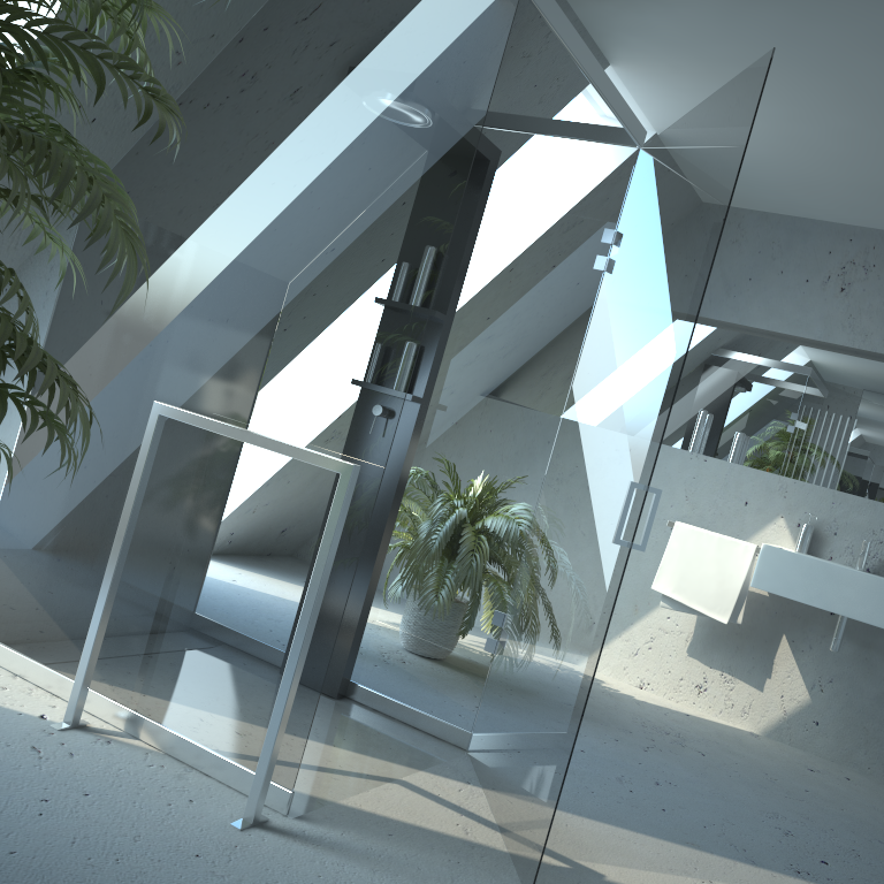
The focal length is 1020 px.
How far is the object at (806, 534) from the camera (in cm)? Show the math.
Endpoints: (811, 514), (800, 553)
True span ≈ 19.4 cm
Apparent span = √((811 - 800)² + (553 - 514)²) = 41 px
Depth = focal length × true span / apparent span = 1020 × 19.4 / 41 = 482.6 cm
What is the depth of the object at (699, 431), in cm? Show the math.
Endpoints: (709, 411), (691, 452)
True span ≈ 22.8 cm
Apparent span = √((709 - 691)² + (452 - 411)²) = 45 px
Depth = focal length × true span / apparent span = 1020 × 22.8 / 45 = 516.8 cm
